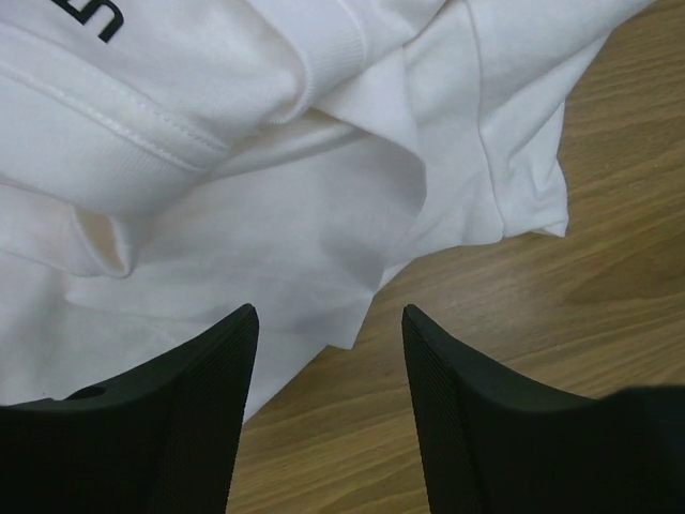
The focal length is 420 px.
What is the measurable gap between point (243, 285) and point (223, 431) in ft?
0.221

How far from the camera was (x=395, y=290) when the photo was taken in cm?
20.0

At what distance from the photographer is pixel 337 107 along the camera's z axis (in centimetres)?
12.4

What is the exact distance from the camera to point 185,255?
148 millimetres

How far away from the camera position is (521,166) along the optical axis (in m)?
0.174

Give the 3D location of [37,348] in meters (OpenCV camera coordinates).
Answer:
(-0.111, 0.031, 0.150)

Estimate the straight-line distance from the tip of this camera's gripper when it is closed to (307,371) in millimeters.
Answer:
63

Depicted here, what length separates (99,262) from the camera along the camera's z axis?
0.366ft

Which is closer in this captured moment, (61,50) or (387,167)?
(61,50)

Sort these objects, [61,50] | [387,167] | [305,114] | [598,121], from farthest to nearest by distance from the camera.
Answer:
[598,121] > [387,167] > [305,114] > [61,50]

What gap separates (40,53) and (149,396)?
73mm

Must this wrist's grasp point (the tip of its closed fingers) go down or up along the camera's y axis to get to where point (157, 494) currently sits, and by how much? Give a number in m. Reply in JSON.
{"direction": "down", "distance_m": 0.022}

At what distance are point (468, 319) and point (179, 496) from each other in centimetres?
15.8

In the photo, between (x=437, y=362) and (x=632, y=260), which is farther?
(x=632, y=260)

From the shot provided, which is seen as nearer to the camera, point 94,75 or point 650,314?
point 94,75

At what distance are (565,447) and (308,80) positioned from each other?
94mm

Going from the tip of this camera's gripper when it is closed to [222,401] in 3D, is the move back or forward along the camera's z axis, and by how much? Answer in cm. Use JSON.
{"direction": "back", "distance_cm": 4.3}

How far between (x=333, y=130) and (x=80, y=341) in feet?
0.406

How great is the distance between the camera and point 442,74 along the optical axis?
141mm

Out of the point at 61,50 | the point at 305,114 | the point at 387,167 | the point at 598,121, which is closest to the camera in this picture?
the point at 61,50

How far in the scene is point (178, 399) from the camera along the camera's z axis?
80mm

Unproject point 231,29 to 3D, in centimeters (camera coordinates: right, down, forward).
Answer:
(-2.8, -5.8, 10.3)

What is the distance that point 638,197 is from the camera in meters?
0.209

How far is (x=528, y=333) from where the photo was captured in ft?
0.694

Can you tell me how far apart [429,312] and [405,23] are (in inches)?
4.96

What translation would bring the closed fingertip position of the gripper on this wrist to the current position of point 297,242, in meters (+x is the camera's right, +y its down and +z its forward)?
(-0.013, -0.027, 0.019)

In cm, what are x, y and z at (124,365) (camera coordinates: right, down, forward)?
(-9.1, 4.3, 17.2)
